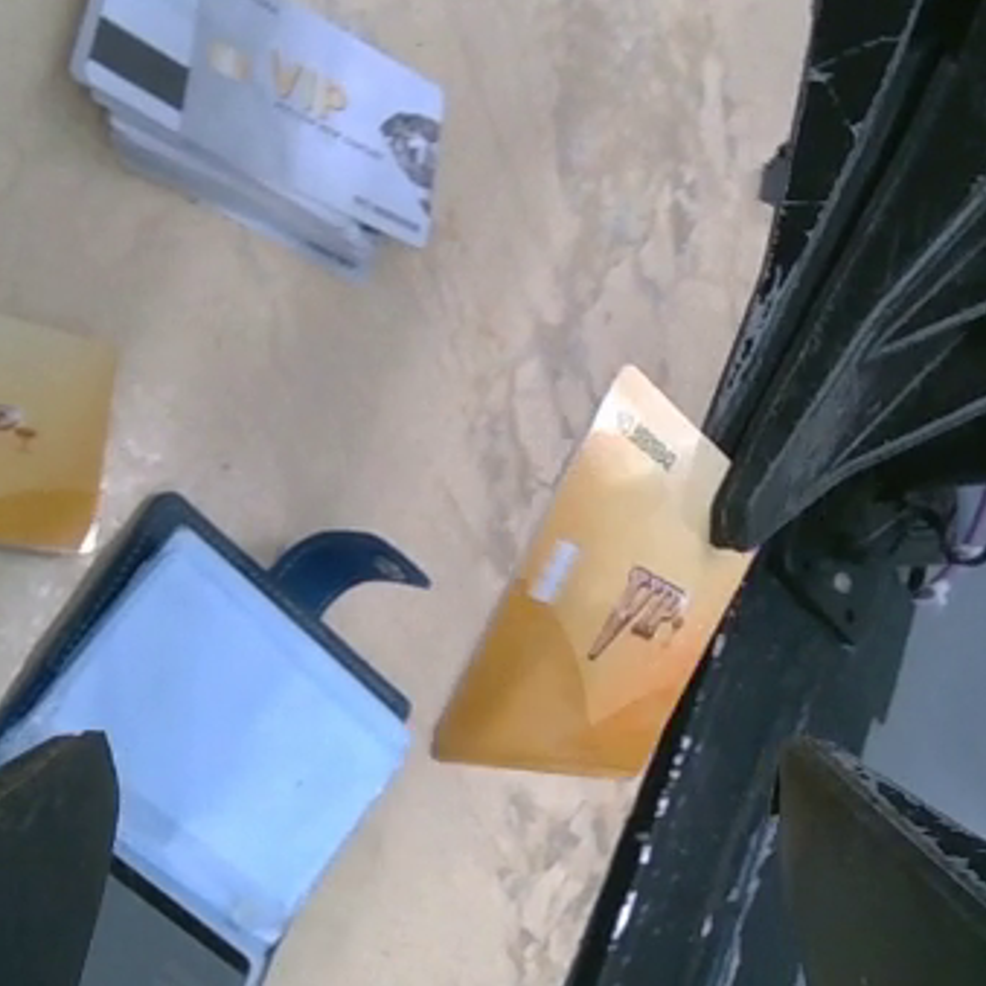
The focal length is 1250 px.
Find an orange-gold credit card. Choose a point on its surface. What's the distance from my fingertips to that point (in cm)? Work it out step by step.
Where the fingertips would meet: at (437, 761), depth ≈ 14.8 cm
Orange-gold credit card: at (594, 615), depth ≈ 18.5 cm
Forward = object depth − fingertip depth = 18.5 − 14.8 = 3.7 cm
Right of the fingertips ≈ 2.1 cm
Down from the fingertips ≈ -1.5 cm
Straight-line distance = √(forward² + right² + down²) = √(3.7² + 2.1² + (-1.5)²) = 4.5 cm
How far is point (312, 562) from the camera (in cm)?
35.8
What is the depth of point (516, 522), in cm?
42.6
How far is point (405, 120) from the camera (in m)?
0.377
